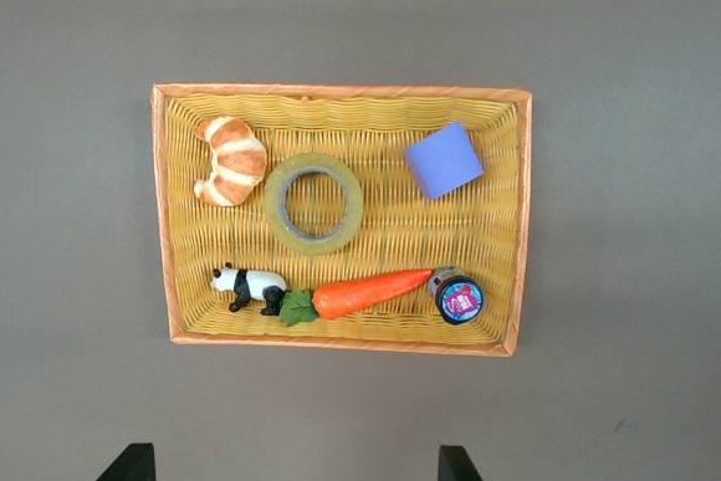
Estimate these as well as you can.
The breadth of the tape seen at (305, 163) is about 4in.
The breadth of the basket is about 11in.
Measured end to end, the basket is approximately 16in.
